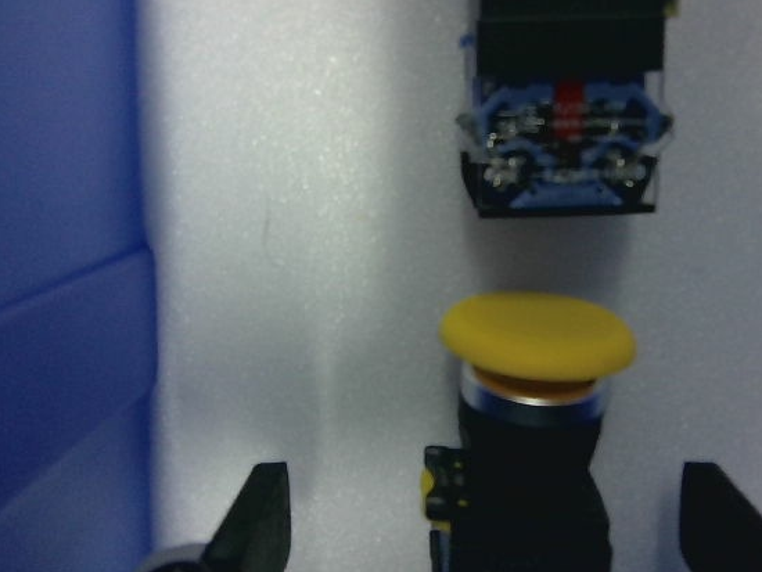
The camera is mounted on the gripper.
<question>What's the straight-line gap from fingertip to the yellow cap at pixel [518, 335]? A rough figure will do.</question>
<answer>5 cm</answer>
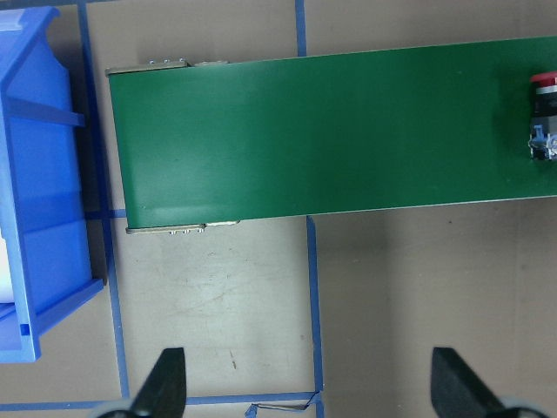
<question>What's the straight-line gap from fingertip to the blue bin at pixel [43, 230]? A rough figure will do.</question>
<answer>33 cm</answer>
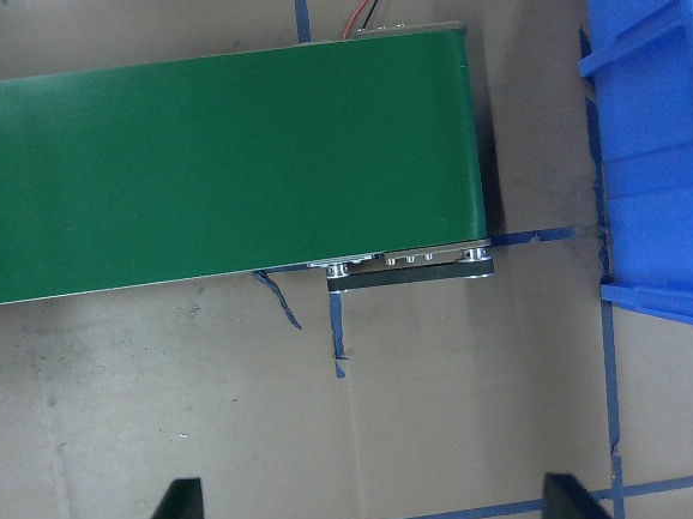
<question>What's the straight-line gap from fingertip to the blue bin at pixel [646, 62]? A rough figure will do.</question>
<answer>38 cm</answer>
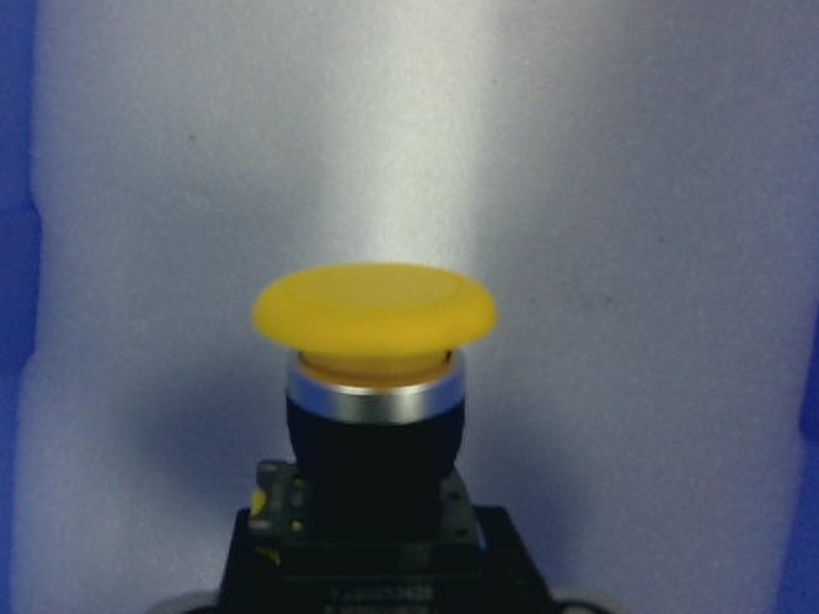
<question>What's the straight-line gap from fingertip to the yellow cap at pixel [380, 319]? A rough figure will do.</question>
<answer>6 cm</answer>
